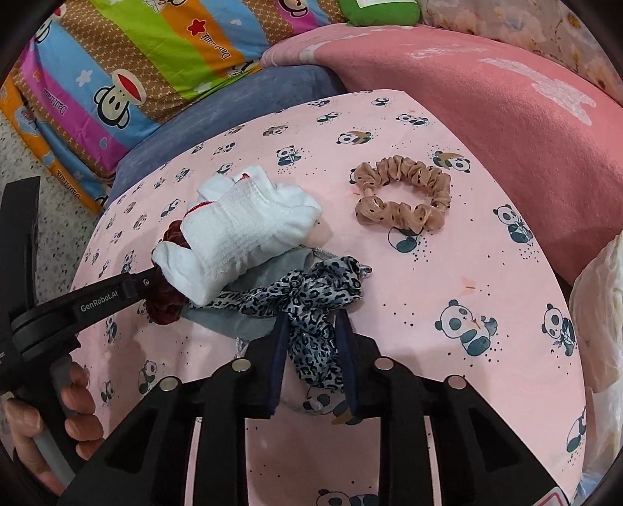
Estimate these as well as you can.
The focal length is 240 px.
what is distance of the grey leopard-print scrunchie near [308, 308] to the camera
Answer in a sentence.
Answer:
Judging by eye, the grey leopard-print scrunchie near [308, 308] is 119 mm from the camera.
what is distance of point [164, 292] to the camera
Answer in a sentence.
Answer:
Judging by eye, point [164, 292] is 141 mm from the camera.
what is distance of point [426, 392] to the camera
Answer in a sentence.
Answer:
Judging by eye, point [426, 392] is 67 mm from the camera.
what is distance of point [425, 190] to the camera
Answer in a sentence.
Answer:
Judging by eye, point [425, 190] is 155 mm from the camera.
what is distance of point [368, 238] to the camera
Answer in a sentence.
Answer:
Judging by eye, point [368, 238] is 154 mm from the camera.
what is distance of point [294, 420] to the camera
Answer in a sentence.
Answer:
Judging by eye, point [294, 420] is 107 mm from the camera.
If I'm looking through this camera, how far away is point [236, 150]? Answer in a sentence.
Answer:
Judging by eye, point [236, 150] is 278 mm from the camera.
